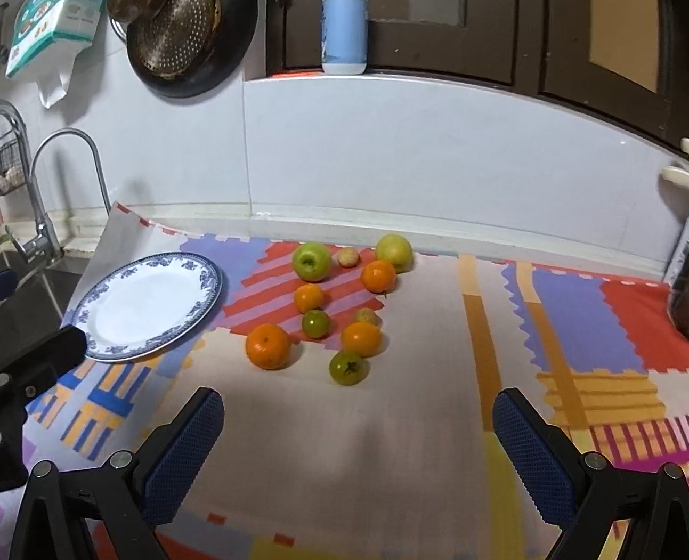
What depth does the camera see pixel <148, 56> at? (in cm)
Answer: 31.9 cm
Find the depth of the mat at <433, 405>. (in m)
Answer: 0.256 m
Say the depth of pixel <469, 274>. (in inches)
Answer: 16.5 in
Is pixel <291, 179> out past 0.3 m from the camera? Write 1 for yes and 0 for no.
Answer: 1
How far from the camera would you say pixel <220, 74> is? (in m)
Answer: 0.358 m
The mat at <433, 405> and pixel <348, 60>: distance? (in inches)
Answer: 15.8 in
